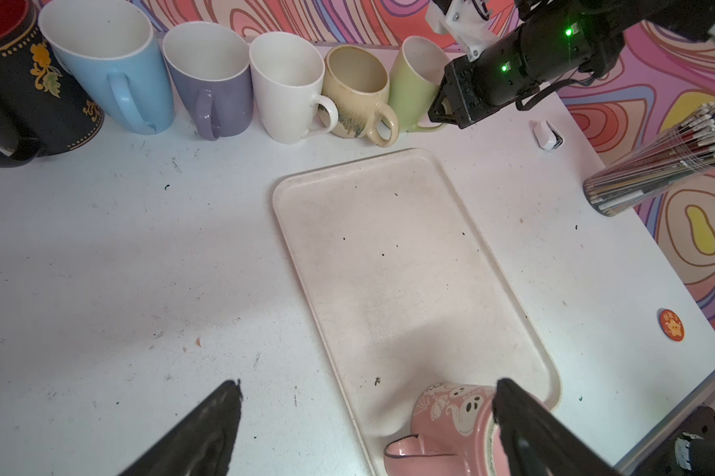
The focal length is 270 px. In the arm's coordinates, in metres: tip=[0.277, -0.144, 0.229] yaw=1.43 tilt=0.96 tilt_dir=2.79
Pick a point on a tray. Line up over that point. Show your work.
Tray: pixel (421, 319)
Going straight down, the gripper lands at: (304, 391)
Offset right in the image ≈ 0.137 m
Offset up in the image ≈ 0.074 m
Image right, in the arm's axes = (cos(yaw), sin(yaw)) = (cos(1.43), sin(1.43)) = (0.140, 0.990)
Image up, in the arm's axes = (-sin(yaw), cos(yaw)) = (-0.990, 0.140)
Move = offset right · image right + offset up · image up = 0.137 · (0.140, 0.990) + 0.074 · (-0.990, 0.140) = (-0.054, 0.146) m
New position = tip + move = (0.277, -0.144) + (-0.054, 0.146) = (0.223, 0.002) m
Distance to move = √((-0.054)² + 0.146²) = 0.156 m
Already lined up (within 0.02 m)? 0.156 ≥ 0.02, so no
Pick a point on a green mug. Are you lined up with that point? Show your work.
Green mug: pixel (421, 60)
Going straight down, the gripper lands at: (304, 391)
Offset right in the image ≈ 0.124 m
Offset up in the image ≈ 0.416 m
Image right, in the arm's axes = (cos(yaw), sin(yaw)) = (cos(1.43), sin(1.43)) = (0.140, 0.990)
Image up, in the arm's axes = (-sin(yaw), cos(yaw)) = (-0.990, 0.140)
Move = offset right · image right + offset up · image up = 0.124 · (0.140, 0.990) + 0.416 · (-0.990, 0.140) = (-0.394, 0.181) m
New position = tip + move = (0.277, -0.144) + (-0.394, 0.181) = (-0.117, 0.037) m
Distance to move = √((-0.394)² + 0.181²) = 0.434 m
Lined up (within 0.02 m)? 0.434 ≥ 0.02, so no
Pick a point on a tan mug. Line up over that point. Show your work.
Tan mug: pixel (355, 103)
Going straight down, the gripper lands at: (304, 391)
Offset right in the image ≈ 0.026 m
Offset up in the image ≈ 0.304 m
Image right, in the arm's axes = (cos(yaw), sin(yaw)) = (cos(1.43), sin(1.43)) = (0.140, 0.990)
Image up, in the arm's axes = (-sin(yaw), cos(yaw)) = (-0.990, 0.140)
Move = offset right · image right + offset up · image up = 0.026 · (0.140, 0.990) + 0.304 · (-0.990, 0.140) = (-0.297, 0.068) m
New position = tip + move = (0.277, -0.144) + (-0.297, 0.068) = (-0.020, -0.076) m
Distance to move = √((-0.297)² + 0.068²) = 0.305 m
Already lined up (within 0.02 m)? 0.305 ≥ 0.02, so no
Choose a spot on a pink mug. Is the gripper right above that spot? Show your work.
Pink mug: pixel (451, 450)
Going straight down, the gripper lands at: (304, 391)
Offset right in the image ≈ 0.112 m
Offset up in the image ≈ -0.040 m
Image right, in the arm's axes = (cos(yaw), sin(yaw)) = (cos(1.43), sin(1.43)) = (0.140, 0.990)
Image up, in the arm's axes = (-sin(yaw), cos(yaw)) = (-0.990, 0.140)
Move = offset right · image right + offset up · image up = 0.112 · (0.140, 0.990) + (-0.040) · (-0.990, 0.140) = (0.055, 0.105) m
New position = tip + move = (0.277, -0.144) + (0.055, 0.105) = (0.332, -0.039) m
Distance to move = √(0.055² + 0.105²) = 0.119 m
Lined up (within 0.02 m)? 0.119 ≥ 0.02, so no
